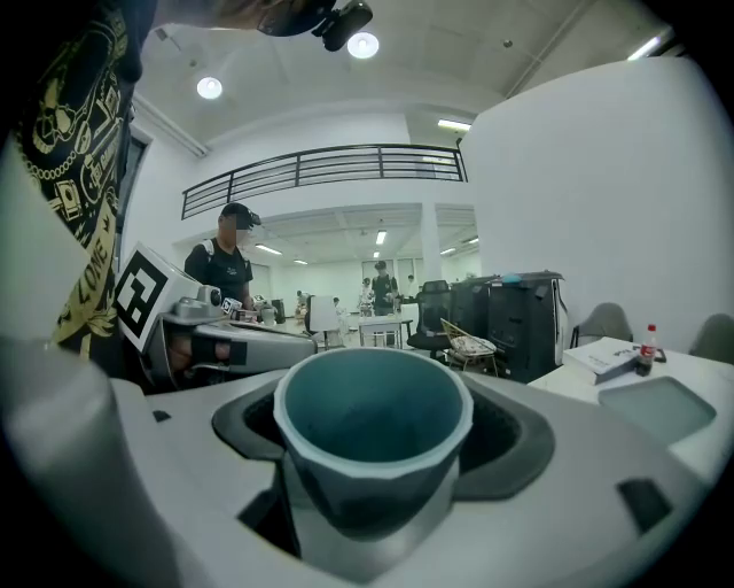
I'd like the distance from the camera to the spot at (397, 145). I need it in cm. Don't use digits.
Two hundred seventy-four centimetres.
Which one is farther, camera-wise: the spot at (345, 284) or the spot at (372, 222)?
The spot at (345, 284).
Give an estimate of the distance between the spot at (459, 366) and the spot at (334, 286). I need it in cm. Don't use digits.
Five hundred one centimetres.
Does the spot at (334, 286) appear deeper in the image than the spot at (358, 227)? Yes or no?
Yes.
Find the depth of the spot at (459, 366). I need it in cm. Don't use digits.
One hundred seventy-eight centimetres.
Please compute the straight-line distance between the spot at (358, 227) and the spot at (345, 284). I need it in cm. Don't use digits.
Two hundred forty-four centimetres.
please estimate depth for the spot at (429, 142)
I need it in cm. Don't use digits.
Three hundred five centimetres.
